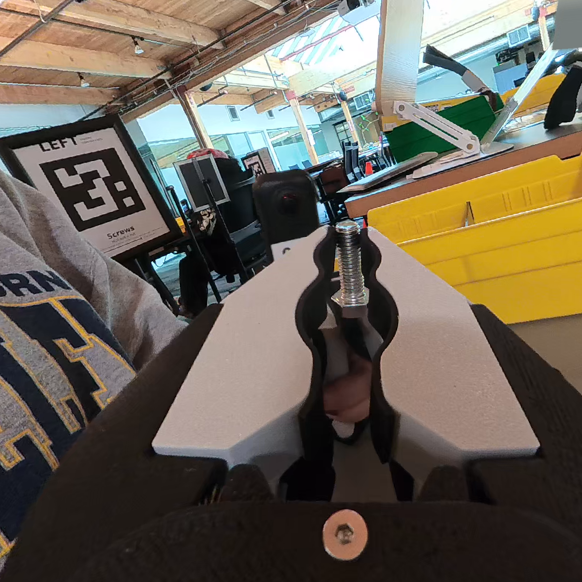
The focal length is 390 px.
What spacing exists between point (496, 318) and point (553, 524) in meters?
0.044

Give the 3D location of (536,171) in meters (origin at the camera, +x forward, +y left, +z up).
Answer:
(0.417, -0.296, 0.144)

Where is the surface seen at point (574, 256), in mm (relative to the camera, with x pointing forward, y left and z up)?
(271, -221, 27)

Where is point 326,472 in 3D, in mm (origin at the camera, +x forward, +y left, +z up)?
(266, -27, -118)

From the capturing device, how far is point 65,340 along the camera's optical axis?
0.322 meters

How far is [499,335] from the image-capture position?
0.267ft

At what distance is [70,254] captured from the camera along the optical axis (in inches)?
15.50

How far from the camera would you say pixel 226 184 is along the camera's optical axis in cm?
260.1

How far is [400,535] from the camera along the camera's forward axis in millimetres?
51

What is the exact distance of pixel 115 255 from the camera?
3.063 ft

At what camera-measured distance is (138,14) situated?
4.683 metres

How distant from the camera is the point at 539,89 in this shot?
1.444m

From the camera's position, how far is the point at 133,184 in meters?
0.958
